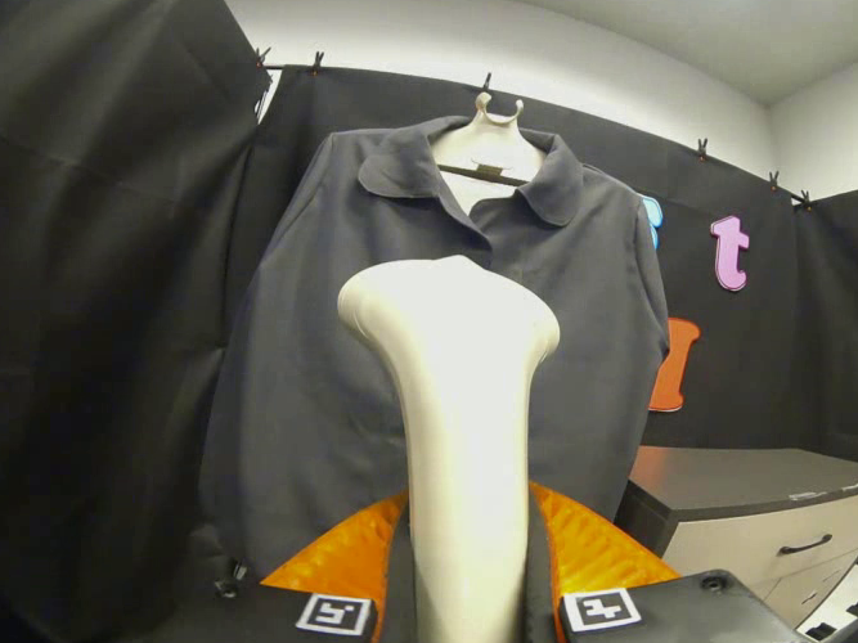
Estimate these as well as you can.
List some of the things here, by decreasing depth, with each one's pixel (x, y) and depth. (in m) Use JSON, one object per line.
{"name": "orange letter", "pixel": [666, 395], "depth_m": 1.174}
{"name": "white clothes hanger", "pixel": [495, 144], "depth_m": 0.490}
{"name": "dark gray shirt", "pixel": [305, 432], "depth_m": 0.356}

